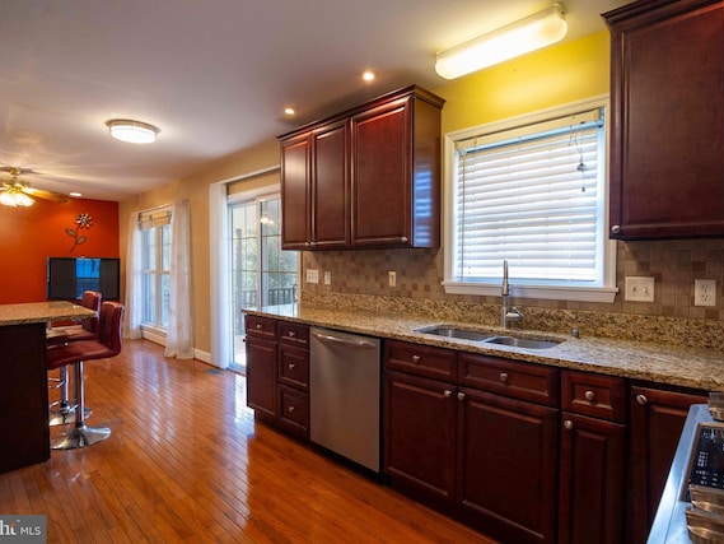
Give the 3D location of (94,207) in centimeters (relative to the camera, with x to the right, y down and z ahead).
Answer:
(-463, -112, 719)

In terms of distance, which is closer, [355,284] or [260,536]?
[260,536]

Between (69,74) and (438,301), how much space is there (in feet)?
8.76

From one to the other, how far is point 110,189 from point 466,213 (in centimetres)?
585

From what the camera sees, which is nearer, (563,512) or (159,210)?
(563,512)

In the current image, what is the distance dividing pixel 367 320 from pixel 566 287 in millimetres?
1171

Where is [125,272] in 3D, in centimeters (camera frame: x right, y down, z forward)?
(-415, 0, 728)

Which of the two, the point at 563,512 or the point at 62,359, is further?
the point at 62,359

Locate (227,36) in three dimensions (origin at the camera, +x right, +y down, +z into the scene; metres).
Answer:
(-0.69, -1.21, 2.12)

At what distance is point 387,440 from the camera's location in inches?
89.1

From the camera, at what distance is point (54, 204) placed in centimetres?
677

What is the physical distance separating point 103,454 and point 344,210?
224cm

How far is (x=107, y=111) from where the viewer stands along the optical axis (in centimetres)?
314

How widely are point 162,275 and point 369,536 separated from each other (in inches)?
213

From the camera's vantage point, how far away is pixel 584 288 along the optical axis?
209 cm

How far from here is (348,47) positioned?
224 cm

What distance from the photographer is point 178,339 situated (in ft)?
17.3

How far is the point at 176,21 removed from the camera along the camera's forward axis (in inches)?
77.9

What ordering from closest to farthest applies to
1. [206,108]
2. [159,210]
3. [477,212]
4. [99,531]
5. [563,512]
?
[563,512], [99,531], [477,212], [206,108], [159,210]

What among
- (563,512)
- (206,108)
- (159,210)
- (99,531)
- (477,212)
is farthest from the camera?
(159,210)

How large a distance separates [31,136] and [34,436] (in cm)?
269

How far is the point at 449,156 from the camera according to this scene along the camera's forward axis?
2.63 m

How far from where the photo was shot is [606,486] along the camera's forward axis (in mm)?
1521
